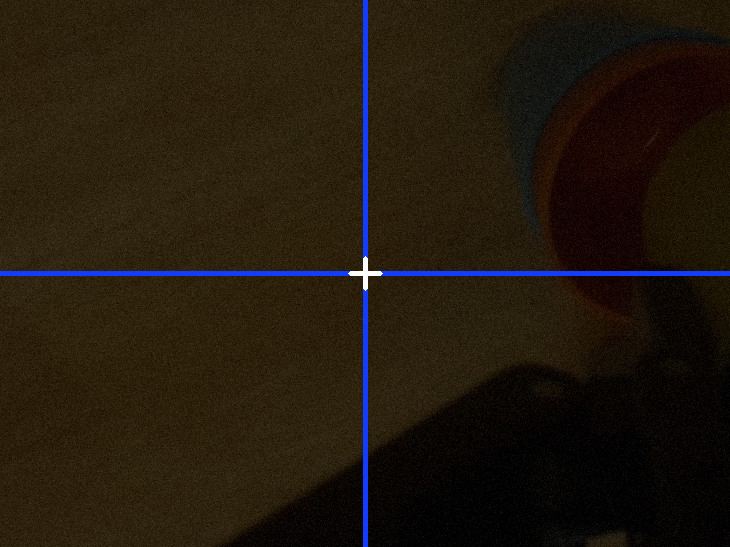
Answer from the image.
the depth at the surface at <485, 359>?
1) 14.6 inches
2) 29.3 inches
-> 1)
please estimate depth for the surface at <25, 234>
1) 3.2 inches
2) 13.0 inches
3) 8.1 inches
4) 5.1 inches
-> 2)
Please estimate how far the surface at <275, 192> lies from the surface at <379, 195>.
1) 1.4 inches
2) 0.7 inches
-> 1)
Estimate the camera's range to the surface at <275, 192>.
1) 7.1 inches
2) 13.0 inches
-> 2)
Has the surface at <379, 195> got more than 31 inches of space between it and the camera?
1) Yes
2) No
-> 2)
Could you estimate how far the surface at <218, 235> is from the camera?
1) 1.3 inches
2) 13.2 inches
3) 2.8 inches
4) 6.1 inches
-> 2)
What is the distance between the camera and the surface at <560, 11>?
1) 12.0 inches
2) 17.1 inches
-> 1)
